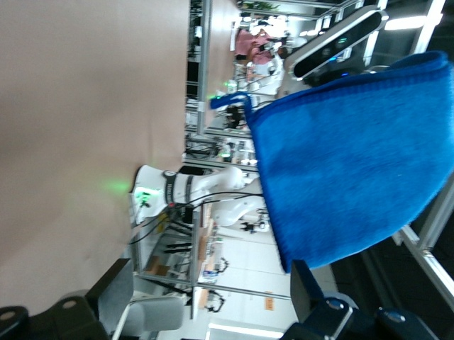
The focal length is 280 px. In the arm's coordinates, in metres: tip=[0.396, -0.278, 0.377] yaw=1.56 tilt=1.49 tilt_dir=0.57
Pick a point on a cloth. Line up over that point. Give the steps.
Cloth: at (355, 150)
Where the gripper would land: left of the image
Gap right in the image ≈ 0.091 m
Gap up in the image ≈ 0.015 m
Image right, in the arm's axes = (cos(yaw), sin(yaw)) = (cos(1.56), sin(1.56)) = (0.011, 1.000)
Image up, in the arm's axes = (-sin(yaw), cos(yaw)) = (-1.000, 0.011)
Move = gap right × image right + gap up × image up = 0.091 × (0.011, 1.000) + 0.015 × (-1.000, 0.011) = (-0.014, 0.091) m
New position = tip + move = (0.396, -0.278) + (-0.014, 0.091) = (0.382, -0.187) m
Length of the move = √((-0.014)² + 0.091²) = 0.092 m
Lined up before the move (within 0.02 m)? 0.092 ≥ 0.02, so no
